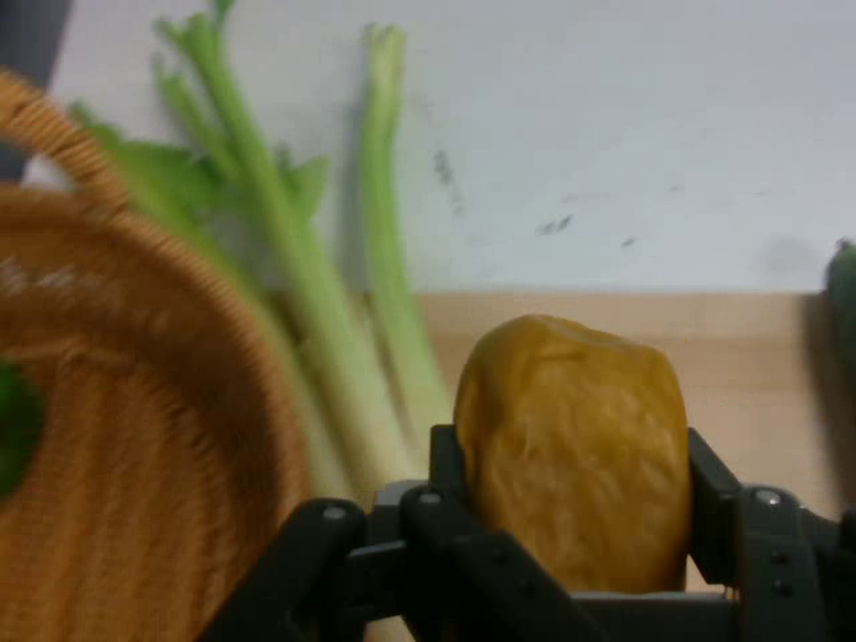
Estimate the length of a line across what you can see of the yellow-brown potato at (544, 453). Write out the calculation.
Real size ≈ 4.2 cm
Endpoints: (463, 453), (688, 453)
Size in pixels = 688 - 463 = 225 px
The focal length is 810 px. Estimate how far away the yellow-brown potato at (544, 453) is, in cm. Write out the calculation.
Distance = focal length × real size / size in pixels = 810 × 4.2 / 225 = 15.1 cm
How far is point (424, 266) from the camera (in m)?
0.37
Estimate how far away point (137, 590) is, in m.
0.31
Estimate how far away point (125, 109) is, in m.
0.41
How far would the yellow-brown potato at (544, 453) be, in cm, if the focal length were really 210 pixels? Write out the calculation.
Distance = focal length × real size / size in pixels = 210 × 4.2 / 225 = 3.9 cm
